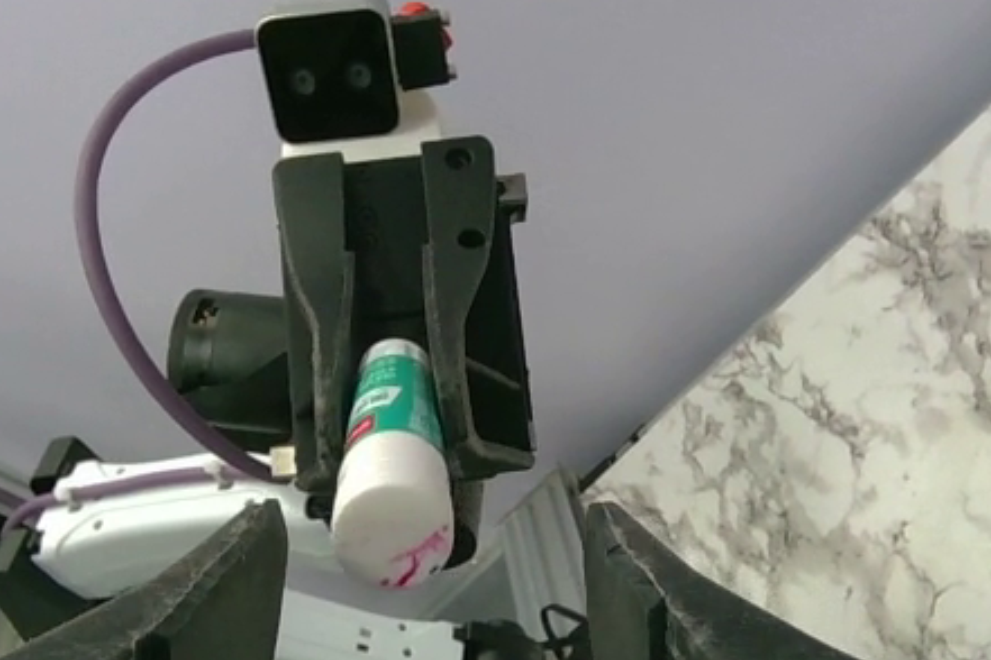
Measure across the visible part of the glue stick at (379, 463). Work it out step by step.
Real size ≈ 1.7 cm
Opposite edges: (342, 463), (443, 463)
Size in pixels = 443 − 342 = 101 px
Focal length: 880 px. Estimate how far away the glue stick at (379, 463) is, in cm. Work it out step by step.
Depth = focal length × real size ÷ size in pixels = 880 × 1.7 ÷ 101 = 14.8 cm
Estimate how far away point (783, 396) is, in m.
0.684
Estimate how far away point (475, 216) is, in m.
0.247
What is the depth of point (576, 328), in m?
0.791
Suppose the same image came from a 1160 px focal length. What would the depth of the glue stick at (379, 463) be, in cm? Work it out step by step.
Depth = focal length × real size ÷ size in pixels = 1160 × 1.7 ÷ 101 = 19.5 cm
